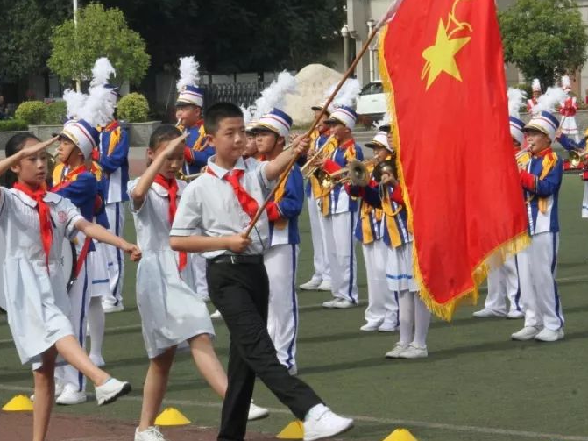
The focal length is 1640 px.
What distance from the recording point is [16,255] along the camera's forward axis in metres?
8.66

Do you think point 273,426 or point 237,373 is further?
point 273,426

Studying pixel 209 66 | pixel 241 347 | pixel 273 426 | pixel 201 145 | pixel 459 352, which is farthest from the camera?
pixel 209 66

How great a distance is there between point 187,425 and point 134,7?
163ft

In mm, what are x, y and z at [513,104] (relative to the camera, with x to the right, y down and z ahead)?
(1856, -977, 13874)

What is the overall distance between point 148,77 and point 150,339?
2177 inches

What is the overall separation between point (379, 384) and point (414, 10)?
3.52 metres

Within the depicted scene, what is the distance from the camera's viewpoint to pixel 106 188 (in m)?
14.5

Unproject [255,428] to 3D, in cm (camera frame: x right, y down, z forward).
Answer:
(-22, 120, 943)

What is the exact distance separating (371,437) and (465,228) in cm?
160

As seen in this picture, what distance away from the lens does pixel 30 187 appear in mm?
8748

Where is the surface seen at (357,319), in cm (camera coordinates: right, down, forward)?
(56, 87, 1447)

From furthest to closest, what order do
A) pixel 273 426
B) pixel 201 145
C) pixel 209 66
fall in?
pixel 209 66, pixel 201 145, pixel 273 426

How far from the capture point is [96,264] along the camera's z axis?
11829 millimetres

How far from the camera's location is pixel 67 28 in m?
46.6

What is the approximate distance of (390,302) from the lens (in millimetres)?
13691

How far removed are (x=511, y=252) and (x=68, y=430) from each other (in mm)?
2919

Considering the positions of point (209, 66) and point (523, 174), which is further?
point (209, 66)

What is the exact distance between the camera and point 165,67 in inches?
2446

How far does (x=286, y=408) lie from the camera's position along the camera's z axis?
9.98 meters

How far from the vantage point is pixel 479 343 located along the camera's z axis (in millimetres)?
12852

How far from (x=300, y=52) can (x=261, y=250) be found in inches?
2162

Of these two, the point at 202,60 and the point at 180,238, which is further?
the point at 202,60
